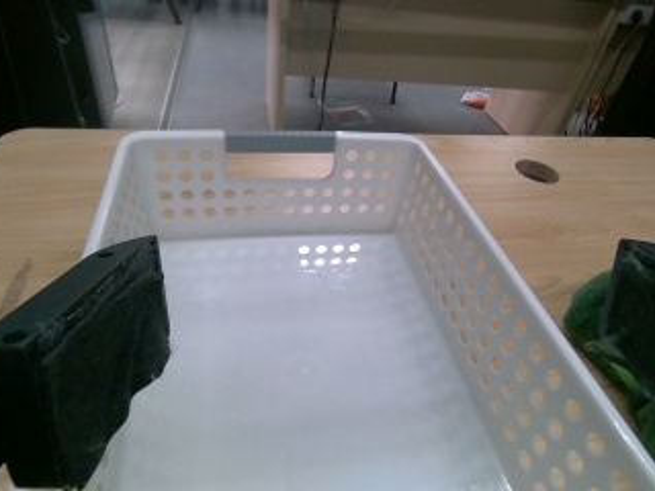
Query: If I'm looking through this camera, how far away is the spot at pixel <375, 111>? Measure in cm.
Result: about 216.0 cm
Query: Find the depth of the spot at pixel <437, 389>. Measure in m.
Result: about 0.268 m
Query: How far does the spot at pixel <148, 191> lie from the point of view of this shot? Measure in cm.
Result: about 31.4 cm
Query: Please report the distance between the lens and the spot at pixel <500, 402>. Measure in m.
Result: about 0.240 m
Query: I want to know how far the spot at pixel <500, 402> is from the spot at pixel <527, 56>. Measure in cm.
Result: about 180.1 cm
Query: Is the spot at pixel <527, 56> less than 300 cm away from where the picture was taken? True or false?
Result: true
